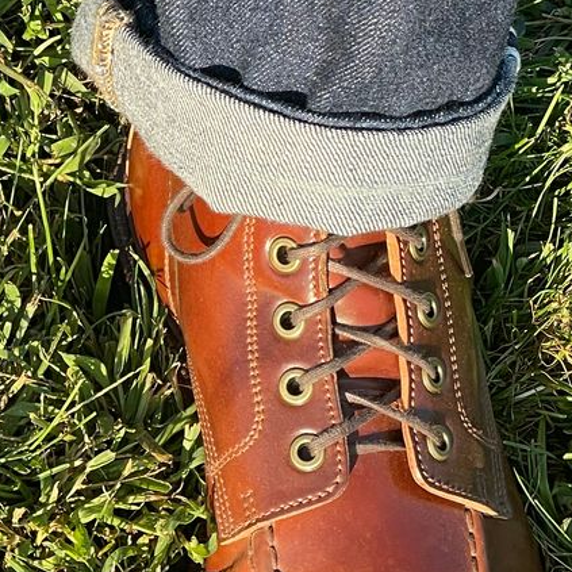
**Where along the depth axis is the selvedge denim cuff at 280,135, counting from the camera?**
26.3 inches

